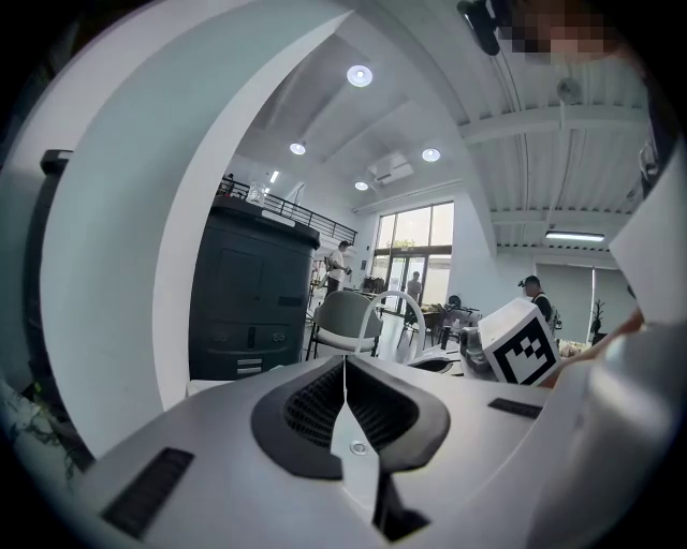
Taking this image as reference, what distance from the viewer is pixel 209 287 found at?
453 mm

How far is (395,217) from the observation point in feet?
20.256

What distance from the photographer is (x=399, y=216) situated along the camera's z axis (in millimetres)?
6041

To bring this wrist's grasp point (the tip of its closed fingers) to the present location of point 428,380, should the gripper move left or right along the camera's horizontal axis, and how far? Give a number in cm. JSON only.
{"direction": "right", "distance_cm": 3.3}

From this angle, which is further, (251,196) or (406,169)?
(406,169)

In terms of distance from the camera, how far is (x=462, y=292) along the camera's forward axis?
3767mm

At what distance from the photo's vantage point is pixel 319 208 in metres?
5.991

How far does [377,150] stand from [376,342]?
5.507 m

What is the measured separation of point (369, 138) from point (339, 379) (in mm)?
5653

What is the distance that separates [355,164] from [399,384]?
6.437 metres

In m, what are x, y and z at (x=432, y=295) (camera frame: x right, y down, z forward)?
(2.778, 0.596, 4.639)

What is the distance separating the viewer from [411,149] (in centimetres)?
386.1

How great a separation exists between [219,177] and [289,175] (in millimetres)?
6270

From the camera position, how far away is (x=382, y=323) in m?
1.019

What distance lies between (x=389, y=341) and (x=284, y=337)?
291.8 cm

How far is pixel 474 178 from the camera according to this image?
143.9 cm

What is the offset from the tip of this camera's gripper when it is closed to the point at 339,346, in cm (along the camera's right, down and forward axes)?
(-2.7, 43.1, 94.5)

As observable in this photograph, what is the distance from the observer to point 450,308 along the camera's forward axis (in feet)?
11.872

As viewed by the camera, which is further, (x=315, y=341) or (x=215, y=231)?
(x=315, y=341)

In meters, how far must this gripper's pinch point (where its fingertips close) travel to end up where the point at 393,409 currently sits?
0.052

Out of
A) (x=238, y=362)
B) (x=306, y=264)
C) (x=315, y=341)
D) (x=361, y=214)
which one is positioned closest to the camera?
(x=238, y=362)

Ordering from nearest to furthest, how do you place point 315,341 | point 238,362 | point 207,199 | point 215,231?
point 207,199 < point 215,231 < point 238,362 < point 315,341

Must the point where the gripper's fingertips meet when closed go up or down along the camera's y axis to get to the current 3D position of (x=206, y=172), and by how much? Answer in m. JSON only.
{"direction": "up", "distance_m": 0.231}

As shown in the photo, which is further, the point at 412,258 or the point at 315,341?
the point at 412,258

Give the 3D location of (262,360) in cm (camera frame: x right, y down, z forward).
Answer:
(-32.7, 34.7, 58.0)

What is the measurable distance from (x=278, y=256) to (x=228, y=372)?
493mm

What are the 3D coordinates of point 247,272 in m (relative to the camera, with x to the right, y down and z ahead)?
(-0.339, -0.012, 0.530)
